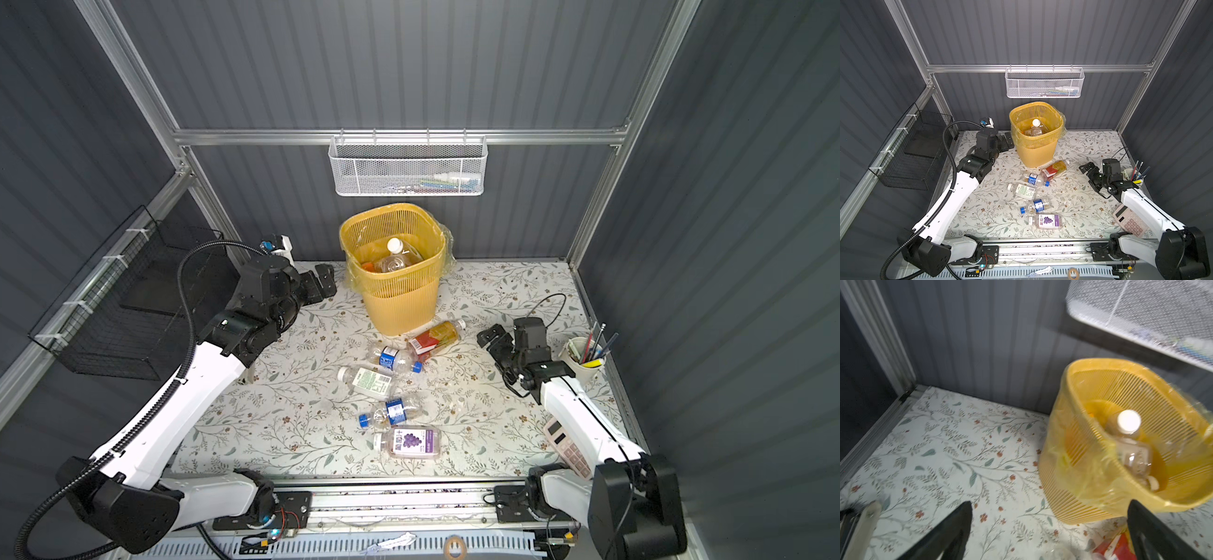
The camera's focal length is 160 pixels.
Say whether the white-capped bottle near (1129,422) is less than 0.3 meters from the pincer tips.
Yes

